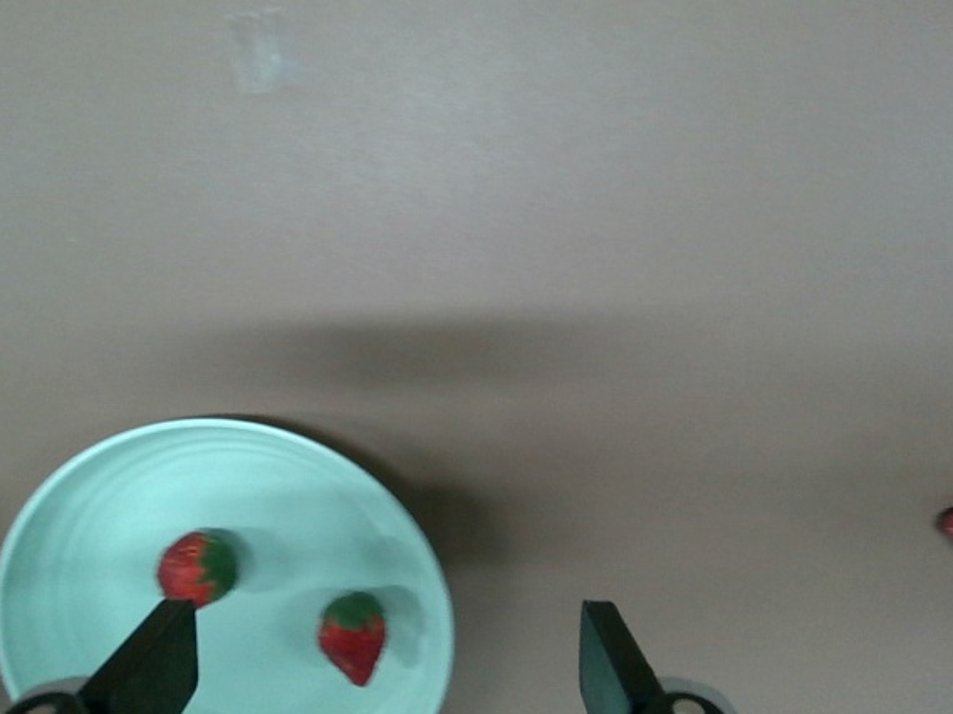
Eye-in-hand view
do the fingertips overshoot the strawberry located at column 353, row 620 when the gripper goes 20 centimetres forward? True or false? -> True.
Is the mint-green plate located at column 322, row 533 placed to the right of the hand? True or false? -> False.
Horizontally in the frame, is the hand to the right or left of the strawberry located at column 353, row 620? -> Right.
